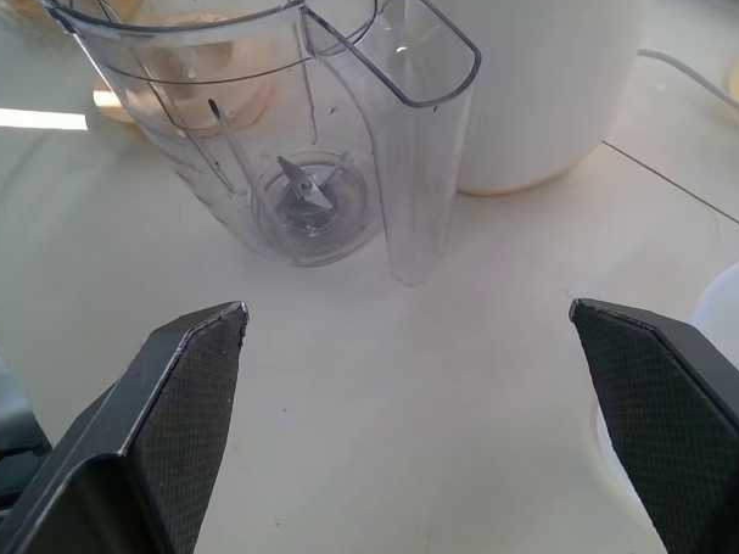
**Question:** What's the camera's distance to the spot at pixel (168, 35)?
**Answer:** Roughly 12.0 cm.

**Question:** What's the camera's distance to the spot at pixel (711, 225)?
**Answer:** Roughly 29.3 cm.

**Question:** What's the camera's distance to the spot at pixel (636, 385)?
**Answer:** Roughly 7.8 cm.

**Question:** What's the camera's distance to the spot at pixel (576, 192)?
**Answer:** Roughly 31.0 cm.

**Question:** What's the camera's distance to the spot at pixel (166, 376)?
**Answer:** Roughly 6.5 cm.

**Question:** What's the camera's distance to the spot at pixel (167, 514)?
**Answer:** Roughly 6.2 cm.

